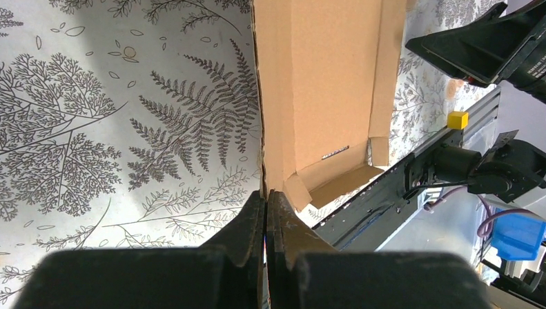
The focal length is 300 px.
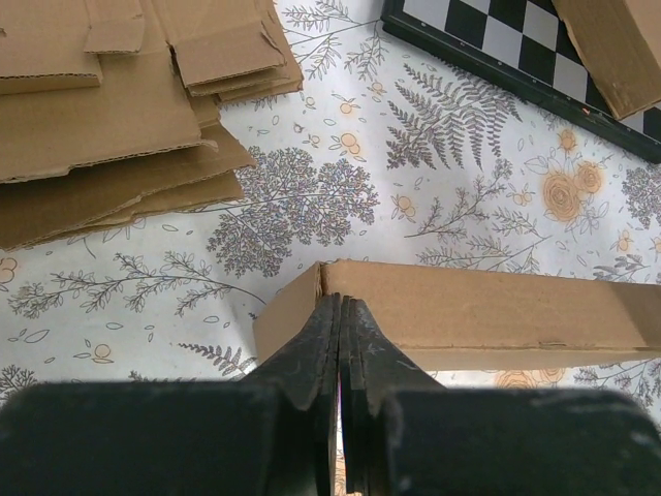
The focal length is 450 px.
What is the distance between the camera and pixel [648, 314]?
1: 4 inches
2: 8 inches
2

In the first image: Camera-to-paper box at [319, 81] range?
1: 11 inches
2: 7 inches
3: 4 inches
1

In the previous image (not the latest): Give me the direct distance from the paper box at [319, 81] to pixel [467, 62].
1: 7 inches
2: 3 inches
1

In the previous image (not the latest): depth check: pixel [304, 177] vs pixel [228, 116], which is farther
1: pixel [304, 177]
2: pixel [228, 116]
1

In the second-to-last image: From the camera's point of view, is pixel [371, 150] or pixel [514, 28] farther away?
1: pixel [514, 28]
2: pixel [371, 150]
2

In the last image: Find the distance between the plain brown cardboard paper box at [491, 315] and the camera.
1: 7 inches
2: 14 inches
1

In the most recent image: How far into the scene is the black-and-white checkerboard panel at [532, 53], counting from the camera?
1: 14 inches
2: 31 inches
1

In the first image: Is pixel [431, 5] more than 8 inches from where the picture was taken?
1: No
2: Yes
2

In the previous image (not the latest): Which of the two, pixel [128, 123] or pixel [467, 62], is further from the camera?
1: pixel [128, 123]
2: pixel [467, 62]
2

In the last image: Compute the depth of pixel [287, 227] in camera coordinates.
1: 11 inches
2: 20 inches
1

